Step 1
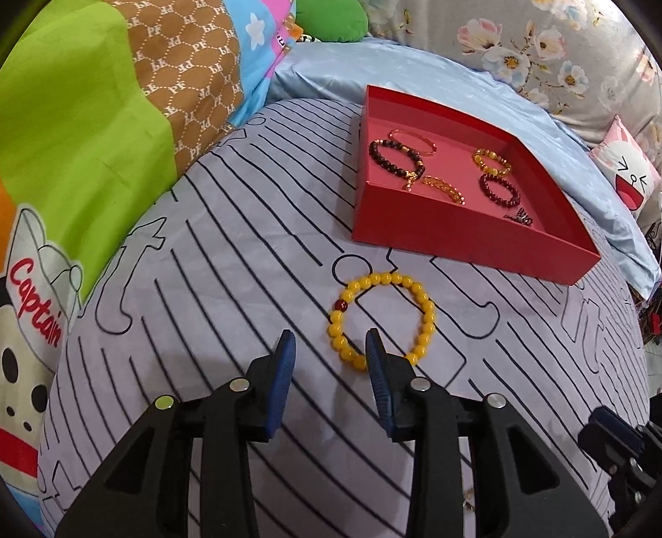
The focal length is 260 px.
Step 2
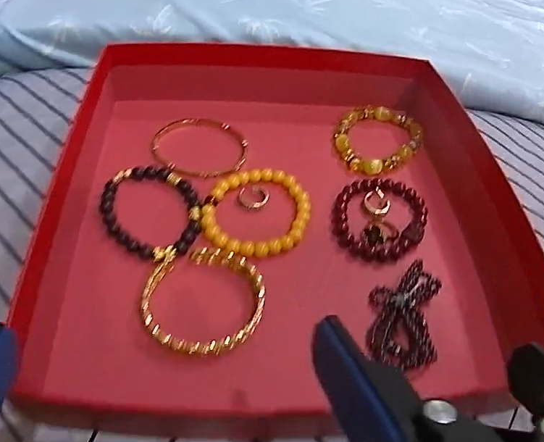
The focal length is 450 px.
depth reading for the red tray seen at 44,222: 0.17 meters
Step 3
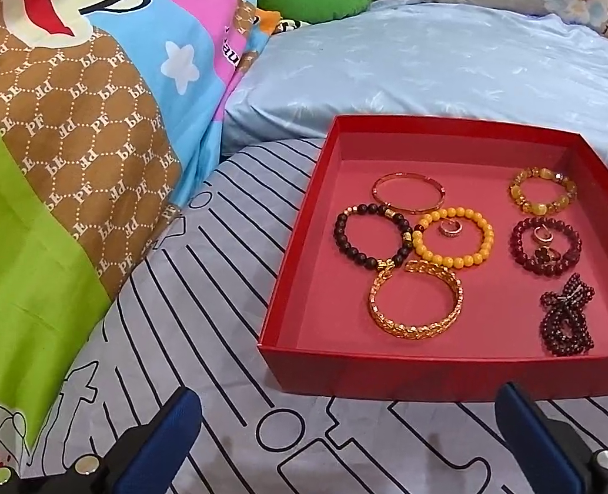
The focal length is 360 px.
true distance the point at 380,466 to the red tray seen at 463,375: 0.06 meters
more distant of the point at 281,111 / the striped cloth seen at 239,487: the point at 281,111
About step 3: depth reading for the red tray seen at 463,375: 0.14 meters
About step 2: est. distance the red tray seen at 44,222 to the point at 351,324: 0.15 meters
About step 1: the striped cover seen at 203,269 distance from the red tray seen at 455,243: 0.17 meters
